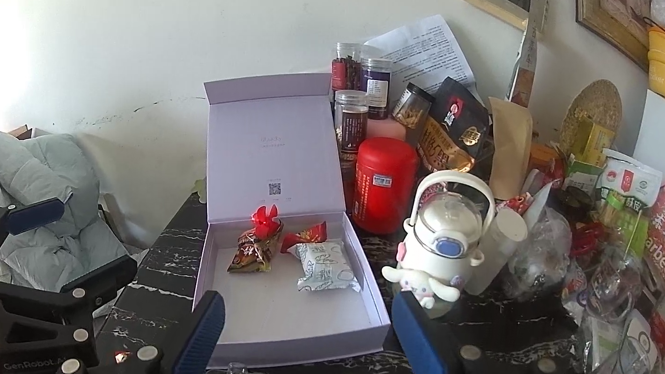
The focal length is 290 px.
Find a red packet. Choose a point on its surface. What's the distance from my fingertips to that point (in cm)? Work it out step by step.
Where the fingertips would meet: at (310, 297), depth ~ 12.9 cm
Red packet: at (314, 235), depth ~ 44.8 cm
Ahead = object depth - fingertip depth = 44.8 - 12.9 = 31.9 cm
Right of the fingertips ~ 0.9 cm
Down from the fingertips ~ -1.0 cm
Straight-line distance = sqrt(ahead**2 + right**2 + down**2) = sqrt(31.9**2 + 0.9**2 + (-1.0)**2) = 31.9 cm
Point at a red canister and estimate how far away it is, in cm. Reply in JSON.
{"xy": [387, 163], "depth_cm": 43.0}
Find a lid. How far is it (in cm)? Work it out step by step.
Location: (269, 135)
Opposite edges: (207, 151), (336, 141)
Apparent size = sqrt((336 - 207)**2 + (151 - 141)**2) = 129 px
Real size ~ 22.4 cm
Distance from the camera = focal length * real size / apparent size = 290 * 22.4 / 129 = 50.4 cm
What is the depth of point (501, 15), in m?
0.406
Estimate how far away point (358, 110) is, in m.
0.457
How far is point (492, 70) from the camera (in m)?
0.491
